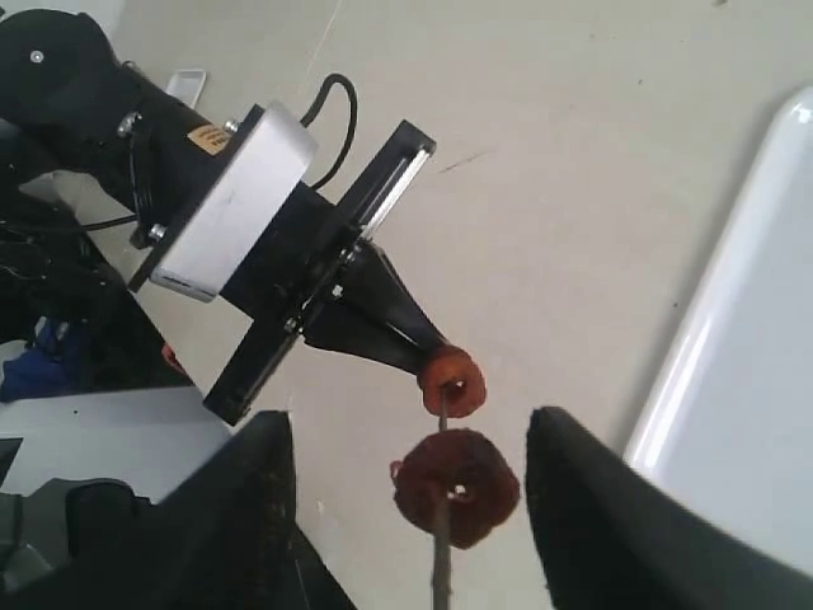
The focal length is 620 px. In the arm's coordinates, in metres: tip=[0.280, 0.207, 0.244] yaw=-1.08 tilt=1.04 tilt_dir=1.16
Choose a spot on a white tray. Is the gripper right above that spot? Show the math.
White tray: at (724, 432)
Spot straight below the gripper: (487, 465)
Offset right in the picture: about -0.033 m, after correcting for the viewing angle (in raw pixels, the point is right of the landing spot)
Offset up in the picture: about 0.038 m
Picture right, in the arm's axes = (cos(yaw), sin(yaw)) = (cos(-1.08), sin(-1.08)) = (0.471, -0.882)
Picture up, in the arm's axes = (-sin(yaw), cos(yaw)) = (0.882, 0.471)
Move = offset right * picture right + offset up * picture up = -0.033 * (0.471, -0.882) + 0.038 * (0.882, 0.471) = (0.018, 0.047) m
New position = tip + move = (0.280, 0.207) + (0.018, 0.047) = (0.298, 0.254) m
Length of the move = sqrt(0.018^2 + 0.047^2) = 0.050 m
Lined up (within 0.02 m)? 0.050 >= 0.02, so no
